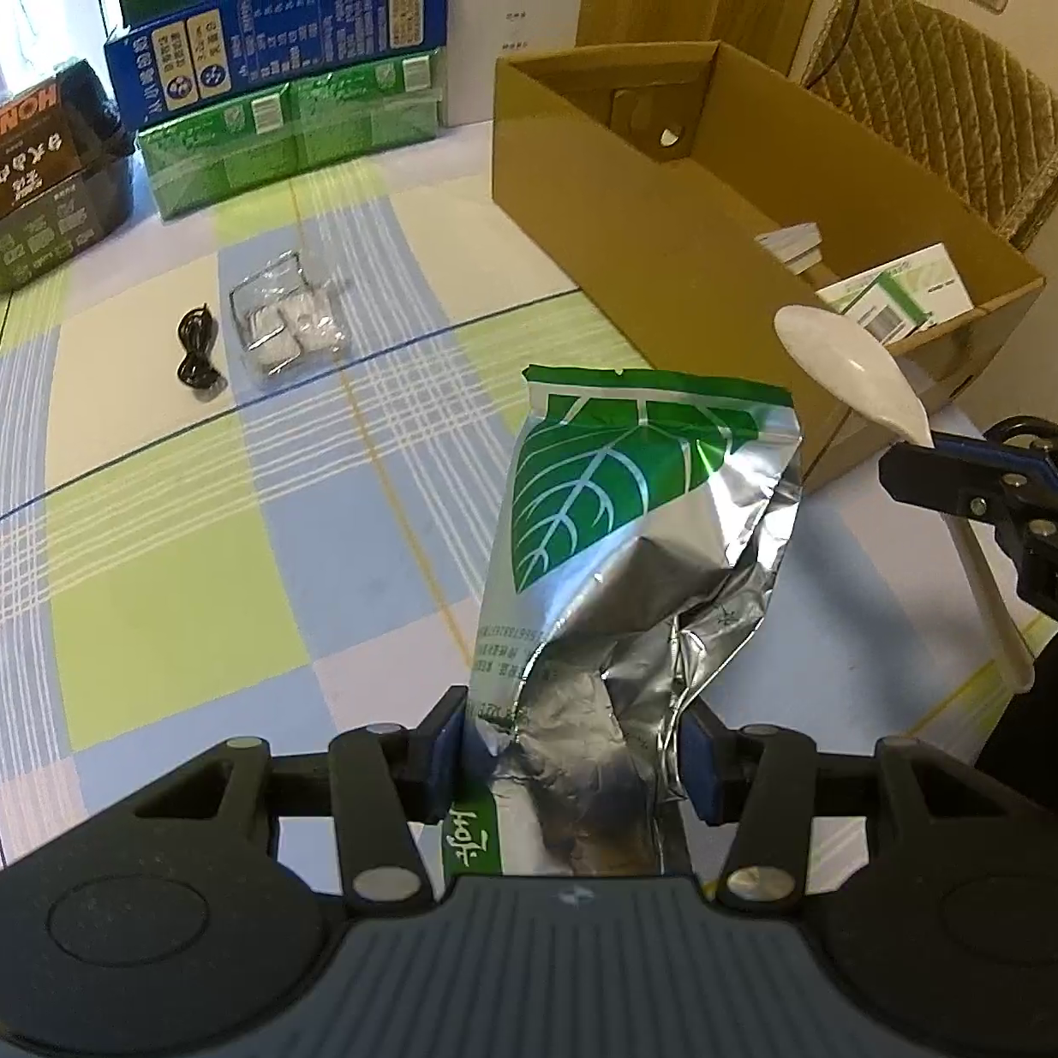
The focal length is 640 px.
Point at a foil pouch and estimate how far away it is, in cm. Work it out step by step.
Location: (652, 489)
Opposite edges: (481, 607), (733, 654)
Apparent size = sqrt((733 - 481)^2 + (654 - 607)^2) = 256 px
True size: about 5.4 cm
Distance = focal length * true size / apparent size = 640 * 5.4 / 256 = 13.5 cm
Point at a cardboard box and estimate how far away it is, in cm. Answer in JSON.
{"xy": [647, 164], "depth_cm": 28.3}
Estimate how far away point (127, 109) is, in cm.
31.2
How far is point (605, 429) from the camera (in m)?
0.14
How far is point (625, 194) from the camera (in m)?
0.31
